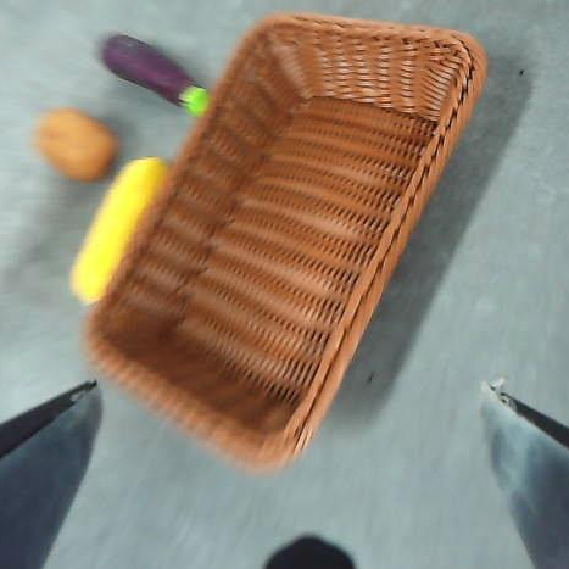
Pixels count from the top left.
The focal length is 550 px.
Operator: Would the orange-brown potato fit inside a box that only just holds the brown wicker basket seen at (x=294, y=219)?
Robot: Yes
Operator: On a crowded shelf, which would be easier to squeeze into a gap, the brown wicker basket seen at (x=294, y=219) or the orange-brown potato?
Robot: The orange-brown potato
